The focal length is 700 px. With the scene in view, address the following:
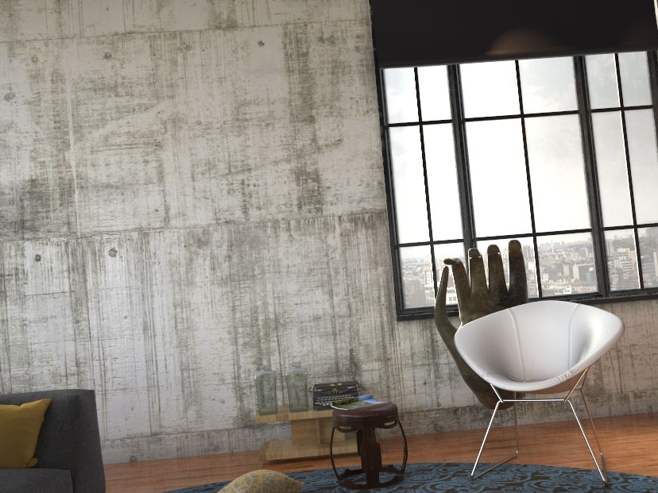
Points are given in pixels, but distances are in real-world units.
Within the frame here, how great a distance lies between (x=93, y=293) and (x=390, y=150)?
273cm

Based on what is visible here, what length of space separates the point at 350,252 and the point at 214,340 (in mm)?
1326

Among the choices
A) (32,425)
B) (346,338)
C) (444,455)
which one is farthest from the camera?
(346,338)

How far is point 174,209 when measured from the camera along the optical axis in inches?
231

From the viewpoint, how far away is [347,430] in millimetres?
4298

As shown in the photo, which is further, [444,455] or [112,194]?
[112,194]

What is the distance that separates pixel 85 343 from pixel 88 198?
1.18 metres

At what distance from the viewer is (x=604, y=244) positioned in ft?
19.6

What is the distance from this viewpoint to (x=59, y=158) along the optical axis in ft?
19.3

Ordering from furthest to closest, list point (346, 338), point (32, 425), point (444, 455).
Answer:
point (346, 338)
point (444, 455)
point (32, 425)

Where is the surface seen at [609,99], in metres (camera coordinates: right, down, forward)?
(2.45, -1.28, 6.08)

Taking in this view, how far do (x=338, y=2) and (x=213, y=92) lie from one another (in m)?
1.32

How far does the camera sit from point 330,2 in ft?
19.7

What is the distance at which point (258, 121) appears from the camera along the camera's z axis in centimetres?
592

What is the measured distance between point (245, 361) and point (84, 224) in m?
1.73

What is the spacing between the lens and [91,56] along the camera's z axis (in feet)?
19.5

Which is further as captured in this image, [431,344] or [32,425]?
[431,344]

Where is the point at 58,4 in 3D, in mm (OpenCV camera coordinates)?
(-2255, -2022, 5975)

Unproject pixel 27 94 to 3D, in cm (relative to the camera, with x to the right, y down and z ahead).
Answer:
(-249, -126, 591)

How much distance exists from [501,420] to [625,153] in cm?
254

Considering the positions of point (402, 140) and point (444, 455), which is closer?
point (444, 455)

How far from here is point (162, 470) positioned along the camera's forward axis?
529 centimetres

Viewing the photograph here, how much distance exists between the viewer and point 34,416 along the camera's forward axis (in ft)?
10.6
